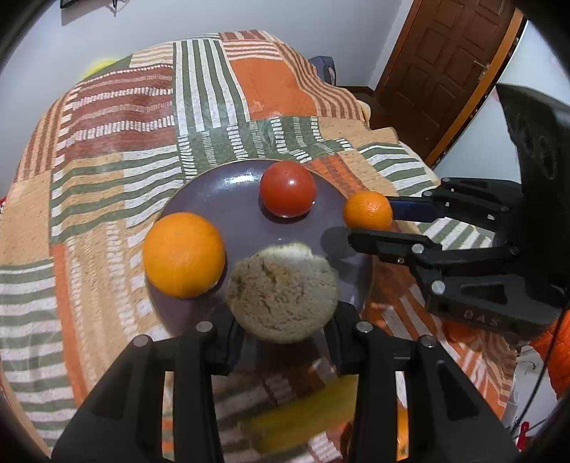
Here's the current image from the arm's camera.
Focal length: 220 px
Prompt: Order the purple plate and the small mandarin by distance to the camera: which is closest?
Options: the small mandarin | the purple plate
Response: the small mandarin

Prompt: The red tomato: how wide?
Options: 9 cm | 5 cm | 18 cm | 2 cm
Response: 5 cm

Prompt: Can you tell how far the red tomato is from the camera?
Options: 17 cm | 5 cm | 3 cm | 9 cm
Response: 17 cm

